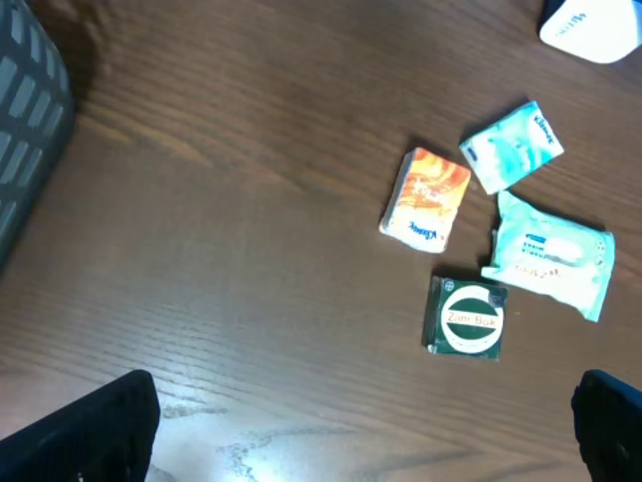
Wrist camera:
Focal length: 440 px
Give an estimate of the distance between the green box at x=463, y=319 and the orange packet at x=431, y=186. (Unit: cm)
around 11.2 cm
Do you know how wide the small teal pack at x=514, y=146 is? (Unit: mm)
around 51 mm
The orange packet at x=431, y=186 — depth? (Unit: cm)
around 35.1 cm
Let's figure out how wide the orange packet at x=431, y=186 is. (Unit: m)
around 0.055 m
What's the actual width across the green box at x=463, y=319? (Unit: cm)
around 6.6 cm
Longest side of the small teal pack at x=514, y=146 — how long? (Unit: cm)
around 7.7 cm
